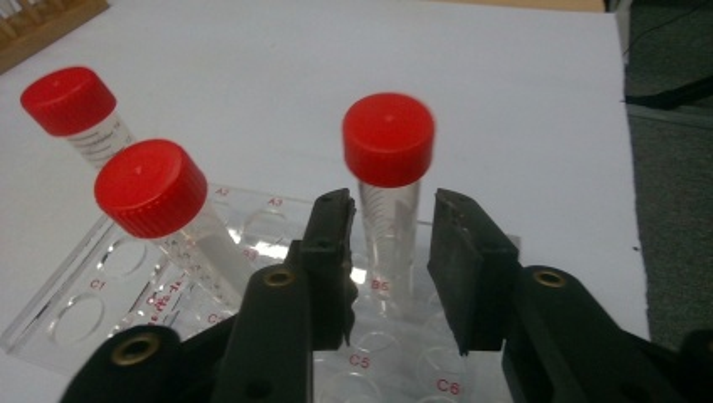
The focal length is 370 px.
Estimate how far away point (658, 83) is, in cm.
115.8
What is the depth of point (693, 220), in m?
0.861
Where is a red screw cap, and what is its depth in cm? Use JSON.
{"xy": [68, 99], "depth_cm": 10.1}
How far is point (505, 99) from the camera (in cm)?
27.1
